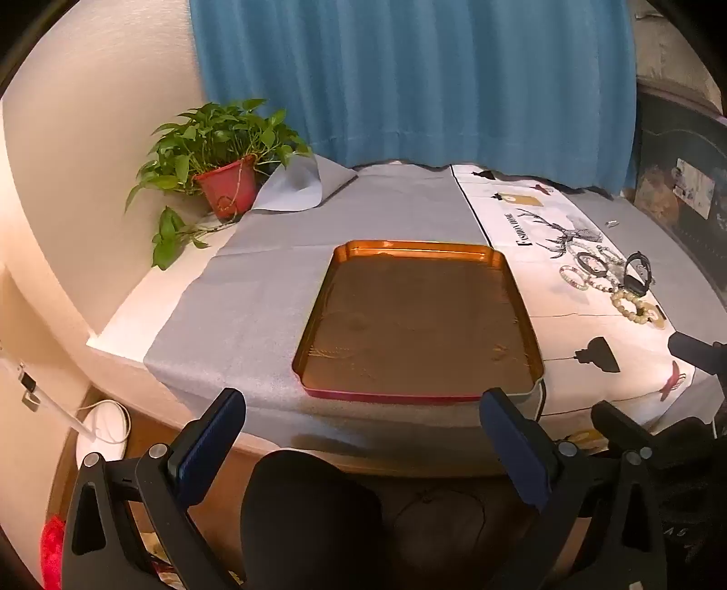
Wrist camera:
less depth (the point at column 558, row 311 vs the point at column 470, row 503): point at column 558, row 311
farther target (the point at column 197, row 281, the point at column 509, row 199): point at column 509, row 199
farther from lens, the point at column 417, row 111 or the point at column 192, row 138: point at column 417, row 111
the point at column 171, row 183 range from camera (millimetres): 422
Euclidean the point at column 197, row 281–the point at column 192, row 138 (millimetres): 274
